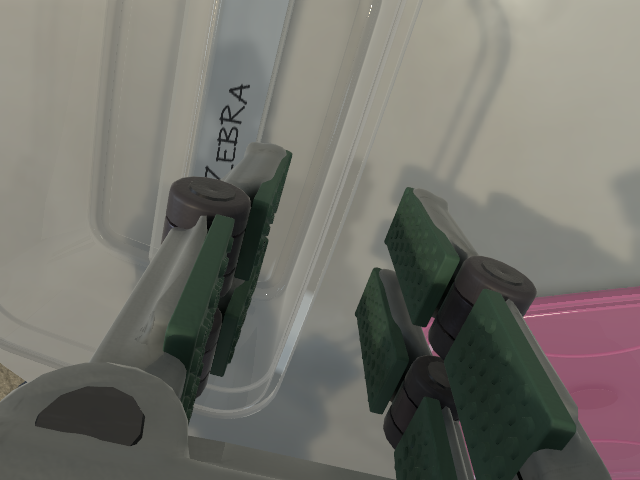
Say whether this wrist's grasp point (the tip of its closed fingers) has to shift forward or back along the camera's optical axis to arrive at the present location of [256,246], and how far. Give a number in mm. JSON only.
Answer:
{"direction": "back", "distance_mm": 33}

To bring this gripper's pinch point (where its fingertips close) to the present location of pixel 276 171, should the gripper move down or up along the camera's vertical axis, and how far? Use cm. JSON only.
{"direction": "up", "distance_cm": 2.5}

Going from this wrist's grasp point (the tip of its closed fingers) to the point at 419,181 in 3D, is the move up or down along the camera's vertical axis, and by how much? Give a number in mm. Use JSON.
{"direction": "up", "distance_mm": 38}

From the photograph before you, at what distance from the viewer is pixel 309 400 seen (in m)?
0.30

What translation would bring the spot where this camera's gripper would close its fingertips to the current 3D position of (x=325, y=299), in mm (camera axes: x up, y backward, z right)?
(-29, -135, 2)

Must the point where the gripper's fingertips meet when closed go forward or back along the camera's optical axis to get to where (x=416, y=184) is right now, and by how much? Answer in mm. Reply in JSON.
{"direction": "forward", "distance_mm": 100}

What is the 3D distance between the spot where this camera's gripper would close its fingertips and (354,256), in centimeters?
12.2

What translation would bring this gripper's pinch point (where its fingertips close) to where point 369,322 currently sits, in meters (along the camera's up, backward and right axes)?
(-0.019, -0.009, 0.014)

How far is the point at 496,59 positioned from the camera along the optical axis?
20.1 centimetres

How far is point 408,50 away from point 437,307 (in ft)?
0.47

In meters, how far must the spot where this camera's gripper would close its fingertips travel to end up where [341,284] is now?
0.13

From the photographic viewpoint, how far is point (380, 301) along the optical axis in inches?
5.21

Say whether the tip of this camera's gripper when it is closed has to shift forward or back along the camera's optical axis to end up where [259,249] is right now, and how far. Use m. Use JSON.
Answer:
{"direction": "back", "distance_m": 0.031}

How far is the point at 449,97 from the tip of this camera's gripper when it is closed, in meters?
0.13

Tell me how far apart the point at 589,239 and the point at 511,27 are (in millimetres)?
116

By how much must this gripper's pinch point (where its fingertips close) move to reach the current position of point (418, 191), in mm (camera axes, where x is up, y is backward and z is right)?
(22, -2, 28)

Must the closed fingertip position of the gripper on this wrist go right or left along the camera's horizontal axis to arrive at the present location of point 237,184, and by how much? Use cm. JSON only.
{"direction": "left", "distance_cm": 2.0}

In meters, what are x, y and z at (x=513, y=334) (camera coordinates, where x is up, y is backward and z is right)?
(-0.016, -0.073, 0.032)

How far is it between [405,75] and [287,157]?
4.37 inches

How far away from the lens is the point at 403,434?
0.10 m
